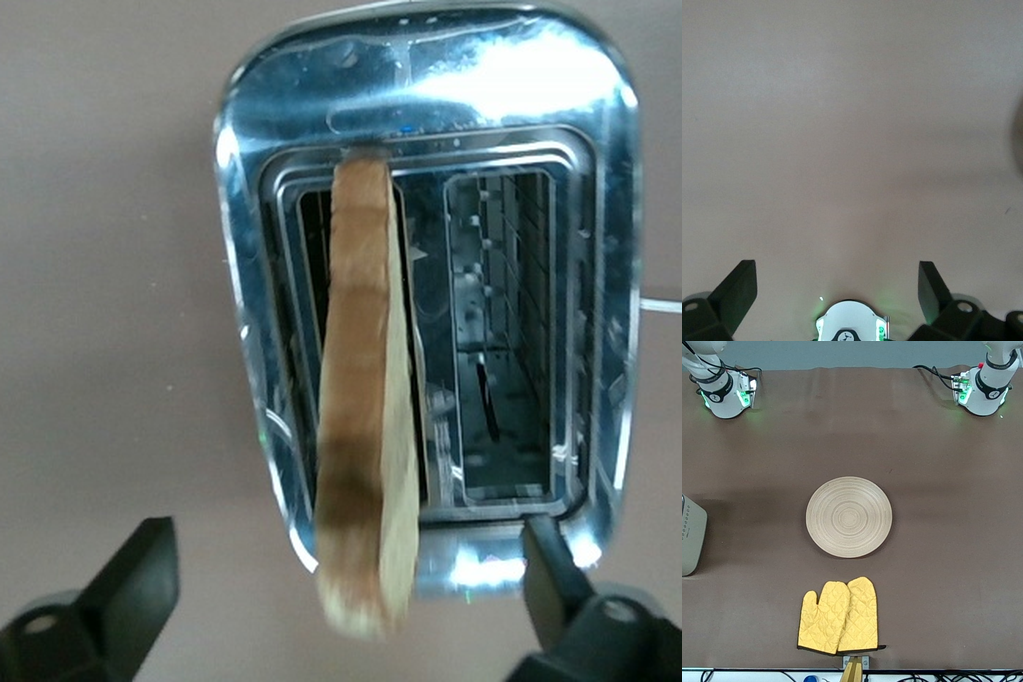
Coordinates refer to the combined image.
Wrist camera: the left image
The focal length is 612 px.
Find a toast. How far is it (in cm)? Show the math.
Pixel: (361, 383)
Opposite edges: (367, 156), (367, 635)
Size in the image = 635 - 156 = 479 px
Physical size ≈ 14.7 cm
Distance from the camera = focal length * physical size / size in the image = 612 * 14.7 / 479 = 18.8 cm
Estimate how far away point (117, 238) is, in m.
0.416
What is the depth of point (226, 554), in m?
0.511
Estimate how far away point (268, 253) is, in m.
0.224
